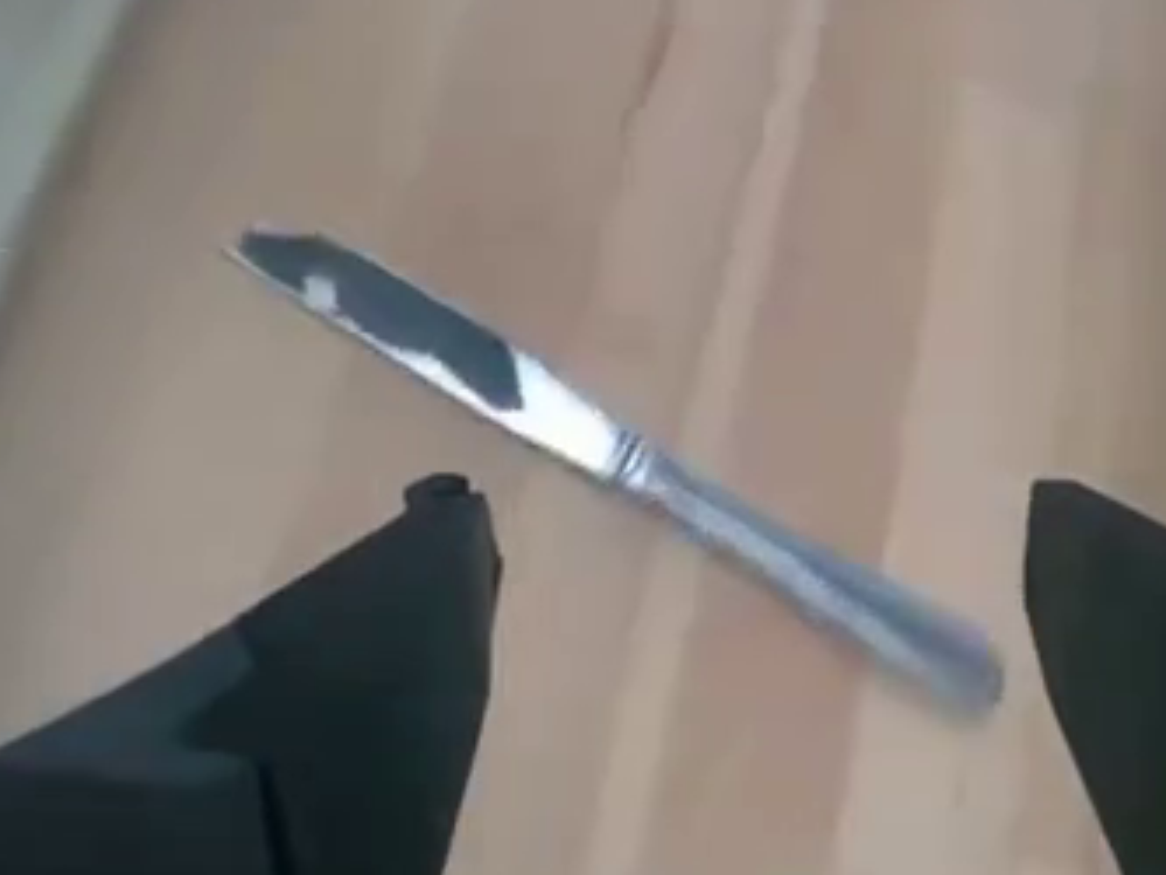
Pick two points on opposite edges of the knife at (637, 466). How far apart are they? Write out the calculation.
Real size ≈ 21.6 cm
Opposite edges: (254, 229), (1001, 692)
Size in pixels = √((1001 − 254)² + (692 − 229)²) = 879 px
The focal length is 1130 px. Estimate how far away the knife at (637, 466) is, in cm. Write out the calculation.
Distance from the camera = focal length × real size / size in pixels = 1130 × 21.6 / 879 = 27.8 cm
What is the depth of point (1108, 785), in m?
0.090
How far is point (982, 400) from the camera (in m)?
0.316
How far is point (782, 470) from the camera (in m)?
0.287
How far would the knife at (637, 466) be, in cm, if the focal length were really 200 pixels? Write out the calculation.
Distance from the camera = focal length × real size / size in pixels = 200 × 21.6 / 879 = 4.9 cm
